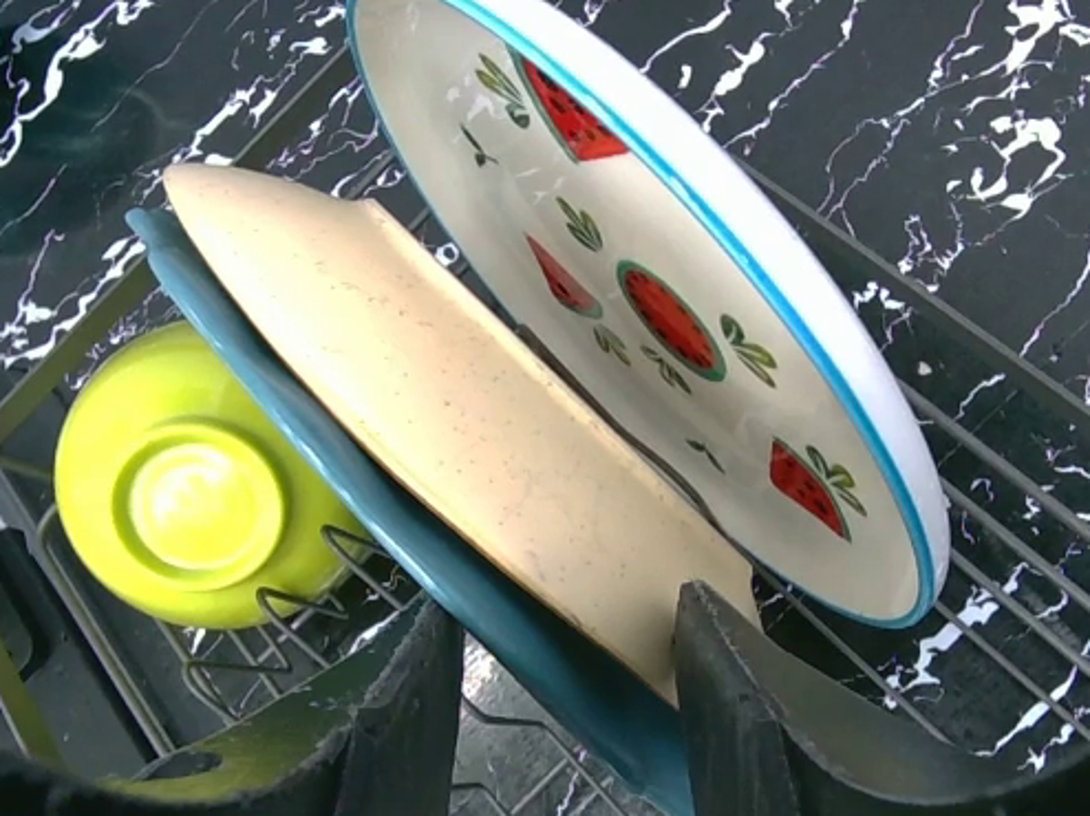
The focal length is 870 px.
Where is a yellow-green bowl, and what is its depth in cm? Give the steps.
Location: (195, 479)
Opposite edges: (87, 384), (260, 587)
Size in pixels = √((260 − 87)² + (587 − 384)²) = 267 px
Physical size ≈ 8.4 cm
Distance = focal length × physical size ÷ size in pixels = 870 × 8.4 ÷ 267 = 27.4 cm
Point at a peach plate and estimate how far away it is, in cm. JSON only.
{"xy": [437, 411], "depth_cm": 14.1}
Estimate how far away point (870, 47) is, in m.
0.350
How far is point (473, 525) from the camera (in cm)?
13.2
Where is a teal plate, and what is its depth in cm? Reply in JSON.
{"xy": [572, 709], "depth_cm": 14.1}
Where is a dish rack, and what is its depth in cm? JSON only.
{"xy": [1031, 587], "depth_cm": 28.7}
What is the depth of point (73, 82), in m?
0.474
